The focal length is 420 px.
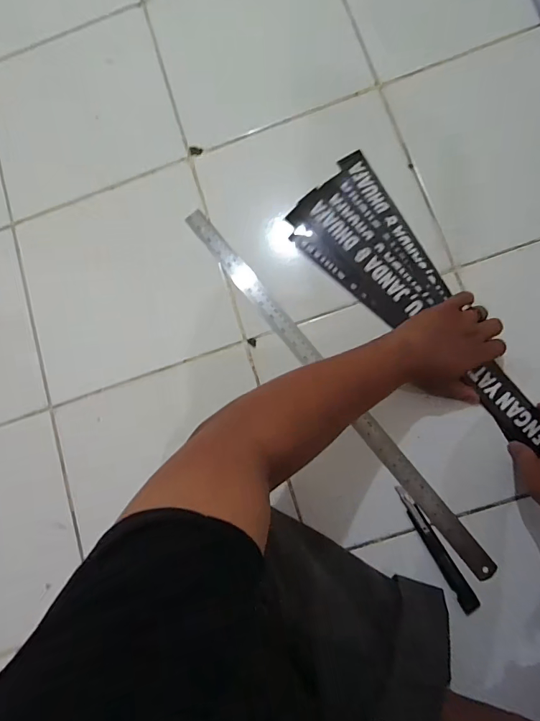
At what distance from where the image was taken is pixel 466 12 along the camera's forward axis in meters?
0.601

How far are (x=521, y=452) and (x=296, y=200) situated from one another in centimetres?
44.3

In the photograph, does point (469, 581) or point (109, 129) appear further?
point (109, 129)

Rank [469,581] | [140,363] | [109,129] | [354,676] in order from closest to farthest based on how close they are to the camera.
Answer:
[354,676]
[469,581]
[140,363]
[109,129]

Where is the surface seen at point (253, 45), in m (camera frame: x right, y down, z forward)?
(-0.024, -0.496, 0.663)

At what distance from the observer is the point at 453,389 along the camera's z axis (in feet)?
1.628

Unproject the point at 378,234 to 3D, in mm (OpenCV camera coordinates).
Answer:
(150, -174, 570)

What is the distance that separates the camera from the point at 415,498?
51.6 cm

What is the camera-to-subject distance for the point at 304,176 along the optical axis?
600mm

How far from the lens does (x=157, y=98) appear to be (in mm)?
669

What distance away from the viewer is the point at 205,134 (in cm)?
65.6

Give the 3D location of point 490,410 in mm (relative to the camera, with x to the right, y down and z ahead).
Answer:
(279, 62, 511)

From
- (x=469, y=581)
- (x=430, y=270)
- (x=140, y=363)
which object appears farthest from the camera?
(x=140, y=363)

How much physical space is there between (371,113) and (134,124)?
1.203 feet

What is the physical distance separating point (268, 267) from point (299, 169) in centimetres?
15.1

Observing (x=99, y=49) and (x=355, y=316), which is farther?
(x=99, y=49)

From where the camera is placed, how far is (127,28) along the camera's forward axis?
2.254 ft

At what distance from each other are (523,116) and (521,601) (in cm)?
64.0

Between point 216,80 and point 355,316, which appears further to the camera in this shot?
point 216,80

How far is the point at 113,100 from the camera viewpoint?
2.218ft

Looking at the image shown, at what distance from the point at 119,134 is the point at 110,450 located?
19.11 inches

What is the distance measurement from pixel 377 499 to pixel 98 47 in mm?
801

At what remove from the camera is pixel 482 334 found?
0.467 m
